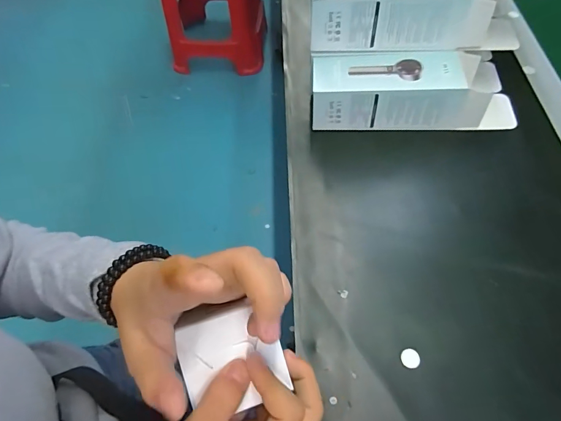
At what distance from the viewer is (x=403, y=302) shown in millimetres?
341

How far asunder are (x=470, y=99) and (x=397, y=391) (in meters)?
0.302

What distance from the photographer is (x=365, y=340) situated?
32.5cm

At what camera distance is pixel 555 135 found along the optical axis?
0.421 meters

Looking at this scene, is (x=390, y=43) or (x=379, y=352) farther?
(x=390, y=43)

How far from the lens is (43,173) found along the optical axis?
214.9 cm

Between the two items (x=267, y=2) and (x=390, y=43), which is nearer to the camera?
(x=390, y=43)

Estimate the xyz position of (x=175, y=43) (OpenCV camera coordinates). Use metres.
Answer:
(-0.413, -0.657, 1.494)

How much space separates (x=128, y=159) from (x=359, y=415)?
2189 millimetres

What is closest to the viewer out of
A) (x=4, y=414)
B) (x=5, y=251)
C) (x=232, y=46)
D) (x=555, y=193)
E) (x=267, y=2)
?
(x=4, y=414)

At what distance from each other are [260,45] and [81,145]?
1250 millimetres

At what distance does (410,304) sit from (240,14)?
144.5cm

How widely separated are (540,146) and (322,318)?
1.020 feet

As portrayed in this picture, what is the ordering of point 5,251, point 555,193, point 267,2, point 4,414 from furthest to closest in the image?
point 267,2
point 555,193
point 5,251
point 4,414

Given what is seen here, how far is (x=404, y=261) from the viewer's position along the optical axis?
36.2 centimetres

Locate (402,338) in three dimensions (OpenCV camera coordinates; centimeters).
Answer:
(10.5, 11.0, 32.5)

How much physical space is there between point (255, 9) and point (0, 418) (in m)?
1.546

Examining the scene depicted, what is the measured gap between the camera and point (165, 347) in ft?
0.681

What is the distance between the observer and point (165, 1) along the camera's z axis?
1391 mm

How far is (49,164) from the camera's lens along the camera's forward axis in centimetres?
214.4

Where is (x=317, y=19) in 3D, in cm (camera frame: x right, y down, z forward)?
(3.9, -20.3, 40.0)

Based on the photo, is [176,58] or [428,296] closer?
[428,296]

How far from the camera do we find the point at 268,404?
20.5 cm
